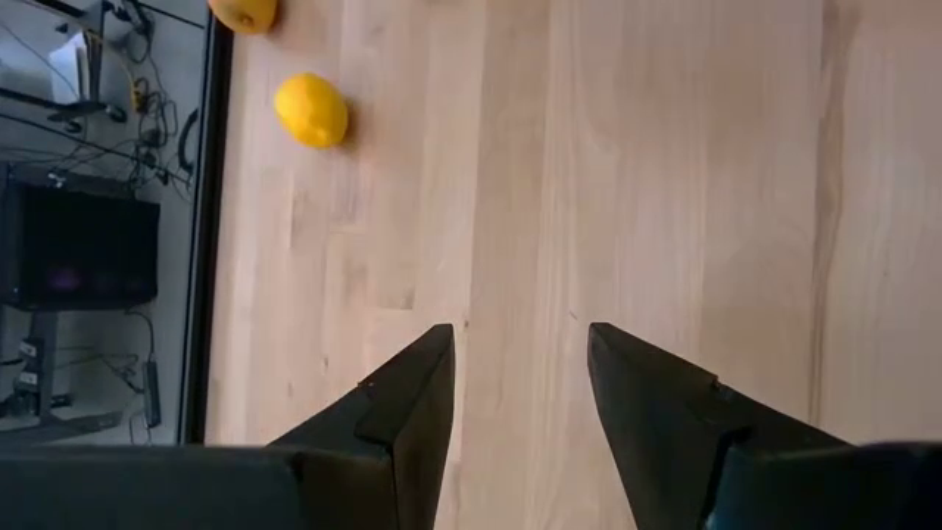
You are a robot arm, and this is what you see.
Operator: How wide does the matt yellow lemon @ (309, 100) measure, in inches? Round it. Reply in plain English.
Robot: Somewhere near 2 inches.
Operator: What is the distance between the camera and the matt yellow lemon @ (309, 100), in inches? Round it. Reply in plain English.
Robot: Looks like 14 inches.
